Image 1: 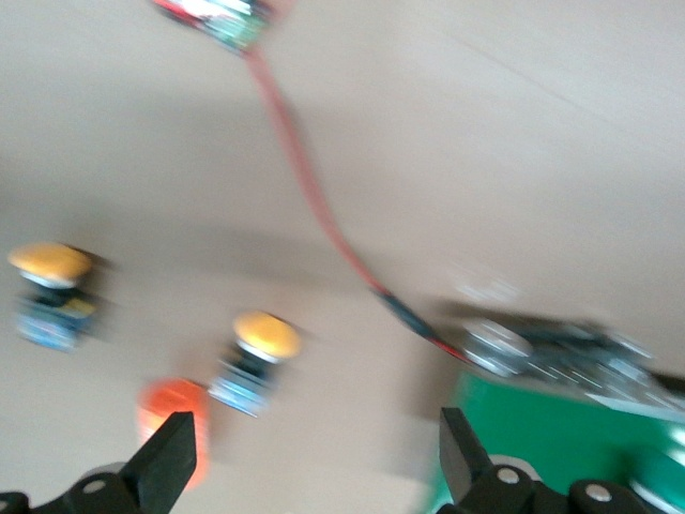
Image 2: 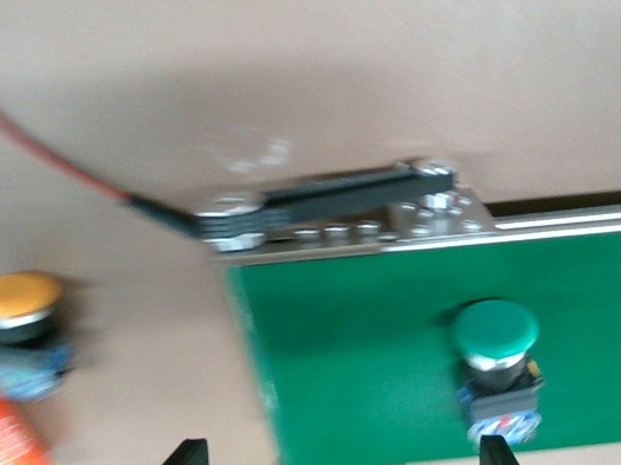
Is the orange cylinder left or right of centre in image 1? left
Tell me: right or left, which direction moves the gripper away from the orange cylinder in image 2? right
